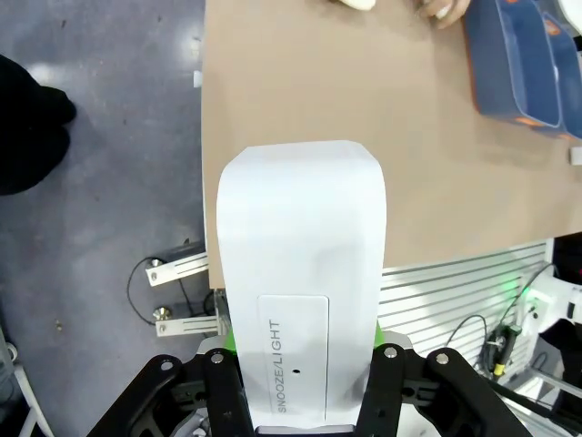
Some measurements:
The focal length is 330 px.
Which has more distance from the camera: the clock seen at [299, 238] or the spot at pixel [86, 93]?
The spot at pixel [86, 93].
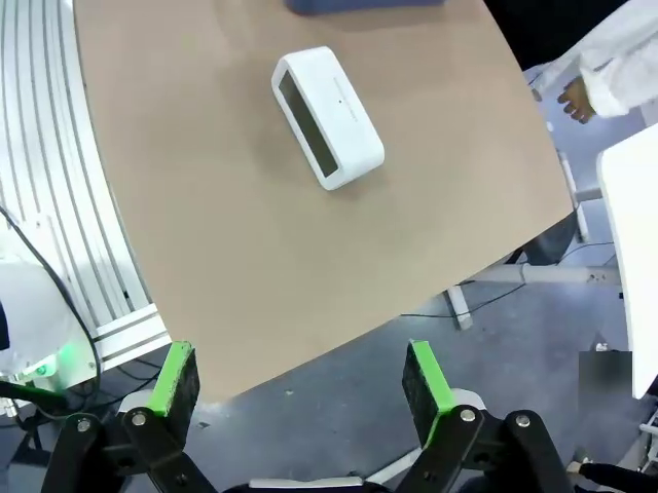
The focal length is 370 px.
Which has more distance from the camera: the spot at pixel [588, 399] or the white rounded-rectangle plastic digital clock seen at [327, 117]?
The spot at pixel [588, 399].
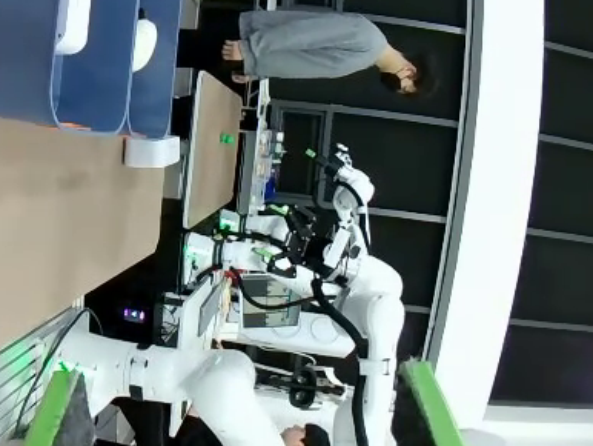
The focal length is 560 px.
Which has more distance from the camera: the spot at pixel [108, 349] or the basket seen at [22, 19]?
The spot at pixel [108, 349].
